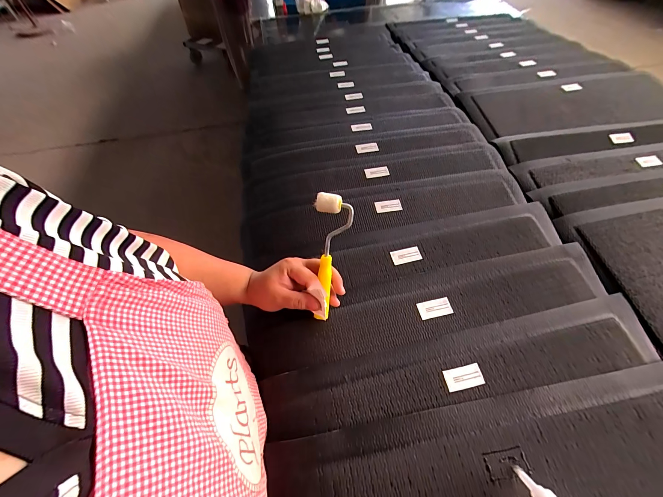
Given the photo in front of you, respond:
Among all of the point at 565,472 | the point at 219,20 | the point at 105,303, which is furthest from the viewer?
the point at 219,20

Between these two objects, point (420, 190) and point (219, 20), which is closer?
point (420, 190)

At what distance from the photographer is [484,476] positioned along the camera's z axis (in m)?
0.312

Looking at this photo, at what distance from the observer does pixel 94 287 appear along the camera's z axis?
0.678 feet

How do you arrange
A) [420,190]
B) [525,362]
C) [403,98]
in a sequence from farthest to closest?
[403,98]
[420,190]
[525,362]

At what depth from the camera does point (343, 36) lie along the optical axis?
1364 millimetres

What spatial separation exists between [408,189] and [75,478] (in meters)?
0.566

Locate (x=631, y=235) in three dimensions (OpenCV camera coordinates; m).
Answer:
(0.531, -0.023, 0.500)

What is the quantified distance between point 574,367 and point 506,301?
4.38 inches

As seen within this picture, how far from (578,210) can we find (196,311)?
0.678 metres

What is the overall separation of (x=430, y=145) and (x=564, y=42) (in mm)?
843

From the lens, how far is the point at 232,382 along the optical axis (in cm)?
29.3

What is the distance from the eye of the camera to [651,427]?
1.085 ft

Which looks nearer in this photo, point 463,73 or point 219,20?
point 463,73

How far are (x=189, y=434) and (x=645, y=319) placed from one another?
629mm

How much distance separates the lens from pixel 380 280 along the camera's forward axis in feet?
1.505

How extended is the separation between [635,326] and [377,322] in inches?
14.51

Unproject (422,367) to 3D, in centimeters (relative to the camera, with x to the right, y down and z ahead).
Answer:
(12.4, 16.0, 38.1)

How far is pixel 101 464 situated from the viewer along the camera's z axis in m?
0.162

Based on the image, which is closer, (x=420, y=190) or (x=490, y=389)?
(x=490, y=389)

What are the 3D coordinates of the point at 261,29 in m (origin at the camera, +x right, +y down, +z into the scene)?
(-0.370, -1.166, 1.503)

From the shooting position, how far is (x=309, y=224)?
0.533 metres

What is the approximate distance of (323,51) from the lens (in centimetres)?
105.3
